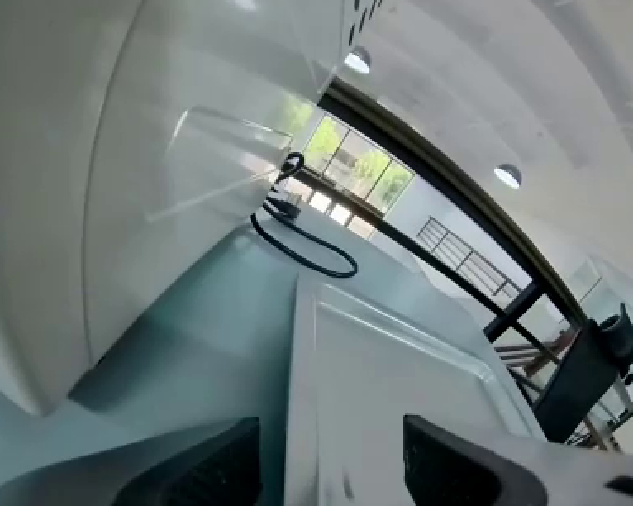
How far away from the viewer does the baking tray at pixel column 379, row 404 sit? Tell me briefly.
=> The depth of the baking tray at pixel column 379, row 404 is 152 millimeters.
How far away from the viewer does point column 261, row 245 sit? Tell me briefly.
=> The depth of point column 261, row 245 is 261 millimeters.
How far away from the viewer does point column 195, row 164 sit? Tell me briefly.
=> The depth of point column 195, row 164 is 84 millimeters.
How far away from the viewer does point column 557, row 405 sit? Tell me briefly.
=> The depth of point column 557, row 405 is 578 millimeters.
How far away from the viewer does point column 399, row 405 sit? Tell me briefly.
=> The depth of point column 399, row 405 is 160 millimeters.
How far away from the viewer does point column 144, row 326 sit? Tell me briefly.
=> The depth of point column 144, row 326 is 115 millimeters.
